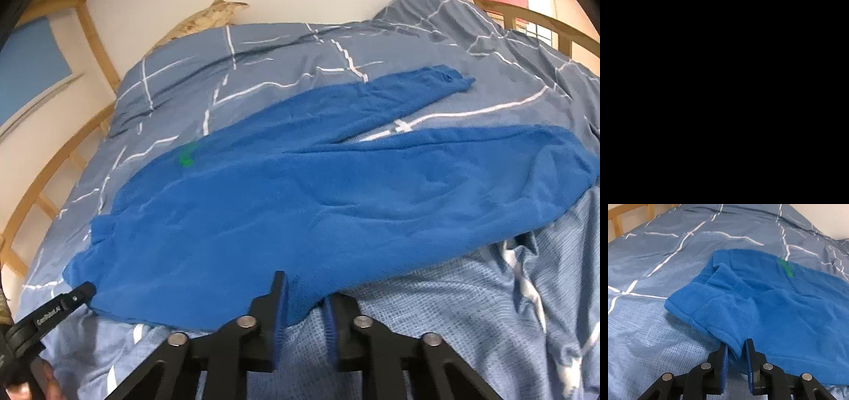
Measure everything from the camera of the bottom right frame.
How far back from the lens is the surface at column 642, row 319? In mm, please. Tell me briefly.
146 mm from the camera.
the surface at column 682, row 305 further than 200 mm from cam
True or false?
False
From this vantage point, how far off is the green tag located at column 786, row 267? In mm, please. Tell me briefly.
I'd say 282 mm.
